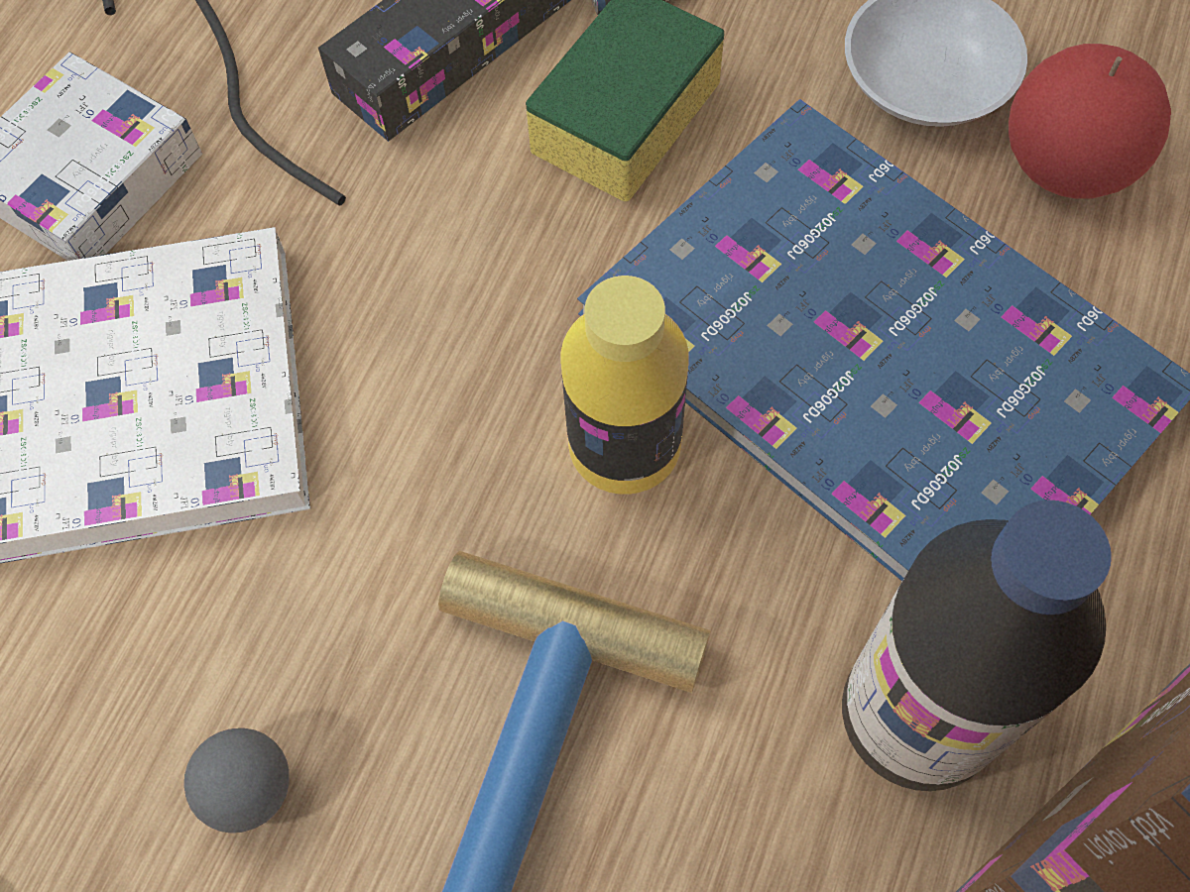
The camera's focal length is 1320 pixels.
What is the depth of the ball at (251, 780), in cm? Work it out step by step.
Actual size ~ 3.9 cm
Opposite edges: (184, 780), (289, 780)
Size in the image = 289 - 184 = 105 px
Distance from the camera = focal length * actual size / size in the image = 1320 * 3.9 / 105 = 49.0 cm
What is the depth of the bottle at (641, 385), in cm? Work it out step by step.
Actual size ~ 4.9 cm
Opposite edges: (562, 385), (686, 385)
Size in the image = 686 - 562 = 124 px
Distance from the camera = focal length * actual size / size in the image = 1320 * 4.9 / 124 = 52.2 cm
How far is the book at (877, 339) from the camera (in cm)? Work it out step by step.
Actual size ~ 23.4 cm
Opposite edges: (697, 190), (1090, 514)
Size in the image = sqrt((1090 - 697)**2 + (514 - 190)**2) = 509 px
Distance from the camera = focal length * actual size / size in the image = 1320 * 23.4 / 509 = 60.7 cm
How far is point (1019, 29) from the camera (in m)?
0.693
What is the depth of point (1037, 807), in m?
0.524
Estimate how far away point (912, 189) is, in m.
0.634
